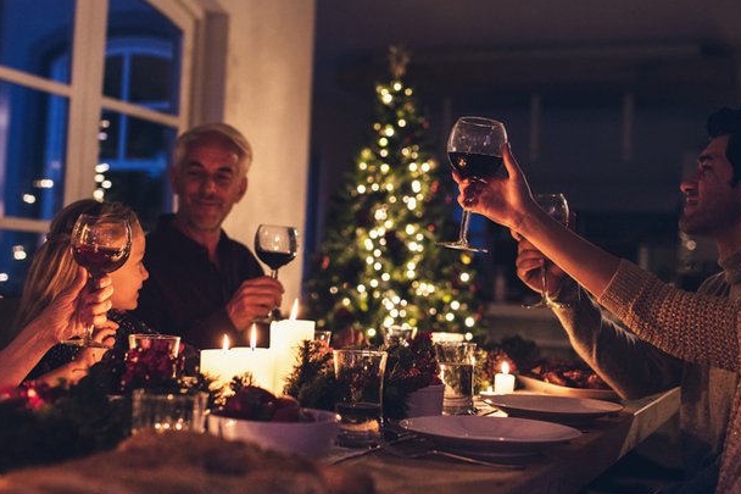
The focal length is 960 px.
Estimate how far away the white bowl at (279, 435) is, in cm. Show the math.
Edges: (207, 415), (334, 440)
Physical span ≈ 15.9 cm
Apparent span = √((334 - 207)² + (440 - 415)²) = 129 px
Depth = focal length · physical span / apparent span = 960 · 15.9 / 129 = 118.3 cm
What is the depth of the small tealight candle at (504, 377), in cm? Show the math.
Edges: (504, 361), (504, 393)
Physical span ≈ 7.6 cm
Apparent span = 393 - 361 = 32 px
Depth = focal length · physical span / apparent span = 960 · 7.6 / 32 = 228.0 cm
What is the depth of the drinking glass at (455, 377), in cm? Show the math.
Edges: (454, 341), (457, 414)
Physical span ≈ 14.3 cm
Apparent span = √((457 - 454)² + (414 - 341)²) = 73 px
Depth = focal length · physical span / apparent span = 960 · 14.3 / 73 = 188.1 cm
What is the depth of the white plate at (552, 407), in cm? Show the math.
Edges: (483, 398), (623, 410)
Physical span ≈ 27.6 cm
Apparent span = √((623 - 483)² + (410 - 398)²) = 141 px
Depth = focal length · physical span / apparent span = 960 · 27.6 / 141 = 187.9 cm
